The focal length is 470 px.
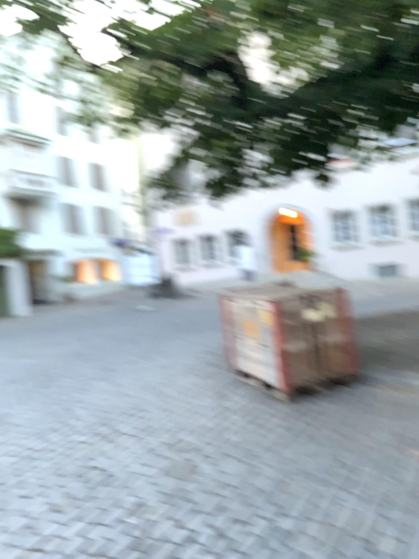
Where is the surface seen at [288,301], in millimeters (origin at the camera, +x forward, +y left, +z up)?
(4609, -781, -274)

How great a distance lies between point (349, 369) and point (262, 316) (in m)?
0.94

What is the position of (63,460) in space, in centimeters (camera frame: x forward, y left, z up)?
(350, 108, -139)

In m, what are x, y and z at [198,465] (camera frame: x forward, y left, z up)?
(3.18, 0.07, -1.30)

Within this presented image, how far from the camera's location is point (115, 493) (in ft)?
9.61

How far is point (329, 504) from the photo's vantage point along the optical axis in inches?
99.1

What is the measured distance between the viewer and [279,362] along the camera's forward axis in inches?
177

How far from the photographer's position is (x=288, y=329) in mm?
4680

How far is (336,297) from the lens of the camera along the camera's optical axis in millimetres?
4449

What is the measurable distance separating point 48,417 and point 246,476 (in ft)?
7.43

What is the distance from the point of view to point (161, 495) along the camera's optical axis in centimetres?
283

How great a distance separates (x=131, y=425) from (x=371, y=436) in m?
1.97

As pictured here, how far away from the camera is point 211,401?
4.51 meters

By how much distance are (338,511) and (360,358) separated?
2178 mm

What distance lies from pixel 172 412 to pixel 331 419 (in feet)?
4.63

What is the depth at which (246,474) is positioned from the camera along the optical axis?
9.78 feet

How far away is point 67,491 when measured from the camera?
119 inches
